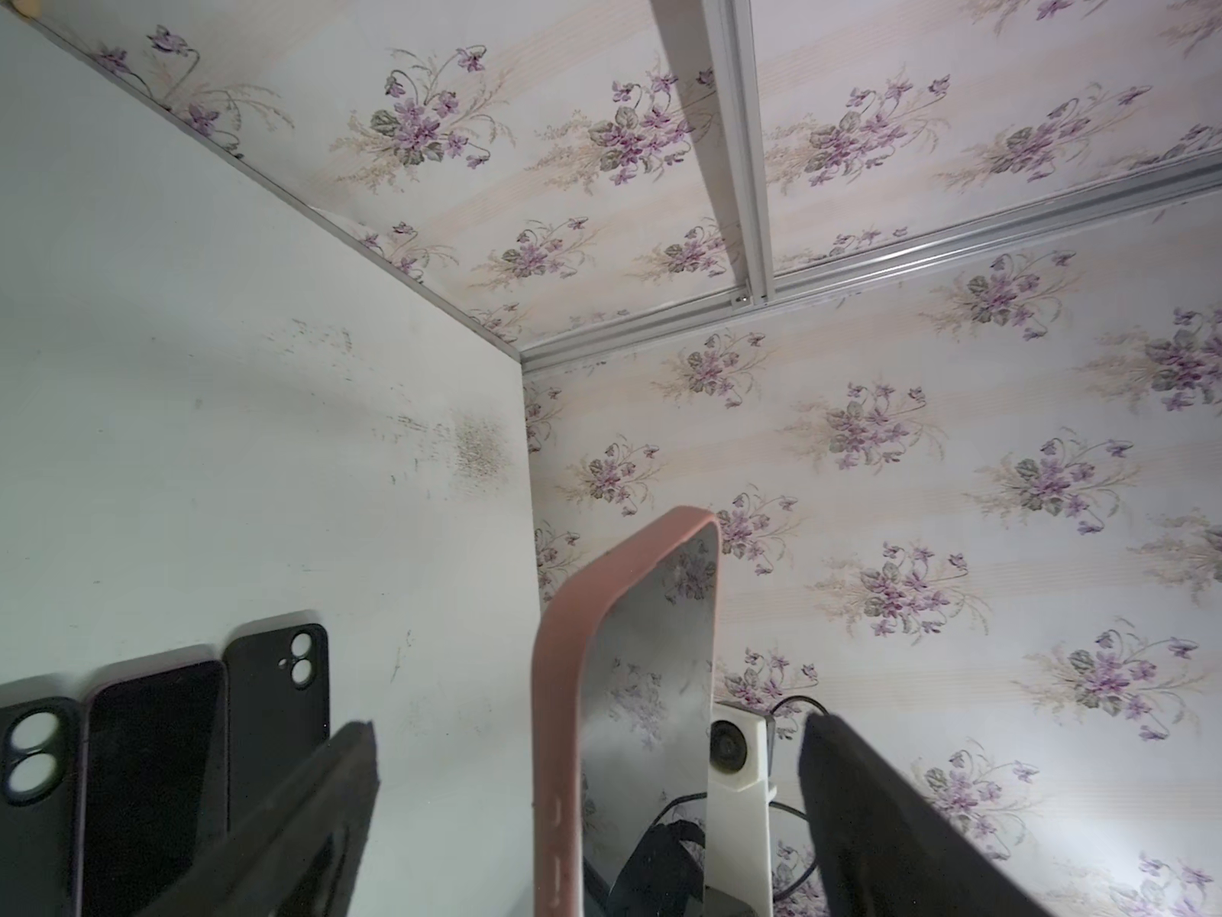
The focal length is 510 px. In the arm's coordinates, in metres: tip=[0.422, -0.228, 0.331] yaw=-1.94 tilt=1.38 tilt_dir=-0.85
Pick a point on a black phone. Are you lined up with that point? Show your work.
Black phone: pixel (153, 813)
Where the gripper would land, going straight down: (533, 747)
Error right in the picture ≈ 0.121 m (measured parallel to the ground, though from here the point appears left of the landing spot)
Error up in the picture ≈ -0.008 m
Picture right, in the arm's axes = (cos(yaw), sin(yaw)) = (cos(-1.94), sin(-1.94)) = (-0.361, -0.933)
Picture up, in the arm's axes = (-sin(yaw), cos(yaw)) = (0.933, -0.361)
Move = error right × picture right + error up × picture up = 0.121 × (-0.361, -0.933) + (-0.008) × (0.933, -0.361) = (-0.051, -0.110) m
Target = tip + move = (0.422, -0.228) + (-0.051, -0.110) = (0.371, -0.338) m
Distance to move = √((-0.051)² + (-0.110)²) = 0.121 m
Lined up (within 0.02 m)? 0.121 ≥ 0.02, so no
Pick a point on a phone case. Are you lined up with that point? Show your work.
Phone case: pixel (276, 711)
Where the gripper would land, going straight down: (533, 747)
Error right in the picture ≈ 0.178 m (measured parallel to the ground, though from here the point appears left of the landing spot)
Error up in the picture ≈ 0.049 m
Picture right, in the arm's axes = (cos(yaw), sin(yaw)) = (cos(-1.94), sin(-1.94)) = (-0.361, -0.933)
Picture up, in the arm's axes = (-sin(yaw), cos(yaw)) = (0.933, -0.361)
Move = error right × picture right + error up × picture up = 0.178 × (-0.361, -0.933) + 0.049 × (0.933, -0.361) = (-0.019, -0.184) m
Target = tip + move = (0.422, -0.228) + (-0.019, -0.184) = (0.403, -0.412) m
Distance to move = √((-0.019)² + (-0.184)²) = 0.185 m
Lined up (within 0.02 m)? 0.185 ≥ 0.02, so no
